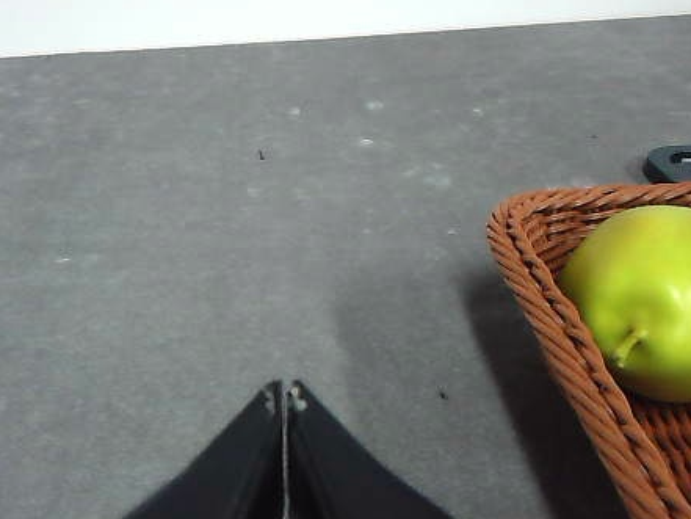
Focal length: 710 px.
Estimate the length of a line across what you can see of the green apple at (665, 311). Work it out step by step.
Real span: about 7.0 cm
Edge pixels: (665, 206), (665, 400)
Span in pixels = 400 - 206 = 194 px
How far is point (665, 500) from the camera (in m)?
0.175
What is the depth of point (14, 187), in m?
0.482
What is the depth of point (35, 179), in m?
0.490
